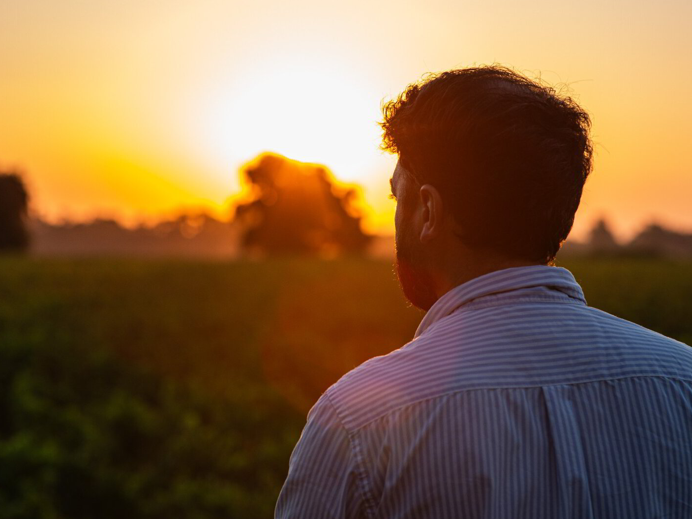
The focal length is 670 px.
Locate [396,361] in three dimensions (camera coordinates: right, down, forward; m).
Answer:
(0.09, 0.19, 1.23)

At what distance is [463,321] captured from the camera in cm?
127

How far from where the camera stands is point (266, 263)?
2142 centimetres

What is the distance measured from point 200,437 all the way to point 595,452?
8.41m

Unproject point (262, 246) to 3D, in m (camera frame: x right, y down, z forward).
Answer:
(-5.40, -0.83, 43.16)

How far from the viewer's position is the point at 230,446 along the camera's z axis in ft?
29.3

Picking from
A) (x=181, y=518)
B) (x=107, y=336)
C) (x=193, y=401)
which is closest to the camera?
(x=181, y=518)

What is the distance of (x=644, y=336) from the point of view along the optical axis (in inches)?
51.2

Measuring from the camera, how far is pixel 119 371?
11.6 meters

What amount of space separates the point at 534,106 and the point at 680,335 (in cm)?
1388

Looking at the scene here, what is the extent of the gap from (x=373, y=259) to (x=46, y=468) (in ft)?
59.9

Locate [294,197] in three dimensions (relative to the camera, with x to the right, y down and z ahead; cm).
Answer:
(-185, -226, 2408)

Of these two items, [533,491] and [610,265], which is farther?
[610,265]

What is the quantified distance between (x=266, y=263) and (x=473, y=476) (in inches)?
806

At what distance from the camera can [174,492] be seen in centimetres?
774

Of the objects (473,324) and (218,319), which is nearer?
(473,324)

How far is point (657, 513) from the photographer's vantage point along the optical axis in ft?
4.03

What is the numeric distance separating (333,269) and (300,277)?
66.7 inches

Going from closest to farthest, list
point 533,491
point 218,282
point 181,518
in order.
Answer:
point 533,491, point 181,518, point 218,282

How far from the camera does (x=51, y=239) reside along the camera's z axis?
65.9 m

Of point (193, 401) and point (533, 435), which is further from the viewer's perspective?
point (193, 401)

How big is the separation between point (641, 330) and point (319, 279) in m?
17.2

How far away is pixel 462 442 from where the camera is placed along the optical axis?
1159 millimetres
